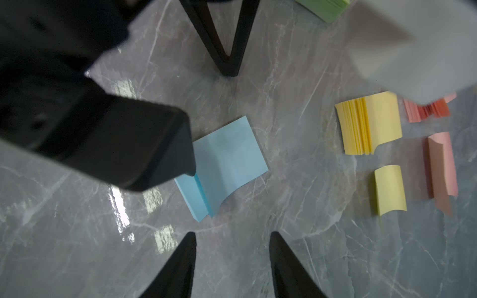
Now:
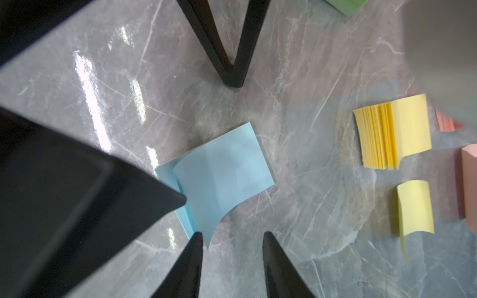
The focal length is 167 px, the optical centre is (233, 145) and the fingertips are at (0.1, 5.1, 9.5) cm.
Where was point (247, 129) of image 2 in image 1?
[243, 122]
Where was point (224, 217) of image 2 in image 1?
[224, 201]
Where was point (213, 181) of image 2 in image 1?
[215, 167]
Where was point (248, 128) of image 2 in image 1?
[244, 121]
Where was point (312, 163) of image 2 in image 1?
[301, 152]
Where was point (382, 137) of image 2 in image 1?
[359, 127]
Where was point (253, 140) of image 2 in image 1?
[249, 132]
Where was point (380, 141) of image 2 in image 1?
[358, 131]
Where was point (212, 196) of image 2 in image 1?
[214, 181]
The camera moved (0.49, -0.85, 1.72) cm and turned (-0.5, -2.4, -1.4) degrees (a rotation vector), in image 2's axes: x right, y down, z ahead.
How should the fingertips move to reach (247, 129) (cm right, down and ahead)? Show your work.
In image 1: (243, 122)
Lens distortion: small
Without the rotation = (243, 122) rotated by (0.5, 2.4, 1.4) degrees = (251, 121)
Disparity in y = 121 - 129 = -8 px, too small to triangulate
Estimated depth ≈ 13.0 cm
Right of the camera = (x - centre x) × depth / focal length = (247 - 233) × 13.0 / 167 = 1.1 cm
Down from the camera = (y - centre y) × depth / focal length = (129 - 145) × 13.0 / 167 = -1.2 cm
Offset = (right, down, depth) - fingertips = (1.1, -1.2, 13.0) - (0.1, 5.1, 9.5) = (1.0, -6.3, 3.5) cm
Between the fingers? no
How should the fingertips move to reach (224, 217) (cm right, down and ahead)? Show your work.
In image 1: (224, 201)
Lens distortion: small
Without the rotation = (224, 201) rotated by (0.5, 2.4, 1.4) degrees = (230, 199)
Disparity in y = 199 - 217 = -18 px
Pixels from centre = 199 - 145 = 54 px
Depth = (focal length × move down - pixels from centre × move ahead) / disparity = (167 × (-0.85) - 54 × 1.72) / (-18) = (-141.95 - 92.88) / (-18) = -234.83 / (-18) = 13.0 cm
Right of the camera ≈ -0.7 cm
Down from the camera ≈ 5.3 cm
Offset = (right, down, depth) - fingertips = (-0.7, 5.3, 13.0) - (0.1, 5.1, 9.5) = (-0.8, 0.2, 3.5) cm
Between the fingers? no
